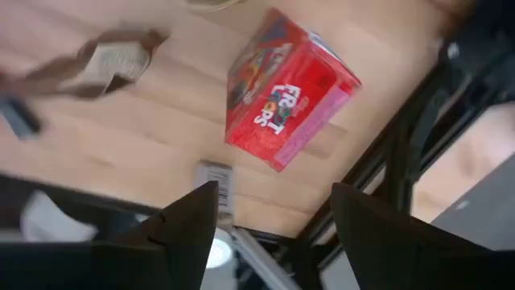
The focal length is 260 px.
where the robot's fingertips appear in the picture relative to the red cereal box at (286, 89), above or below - below
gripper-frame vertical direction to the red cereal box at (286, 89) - up
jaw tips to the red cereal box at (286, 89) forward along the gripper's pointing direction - 0.041 metres
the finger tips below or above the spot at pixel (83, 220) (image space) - above
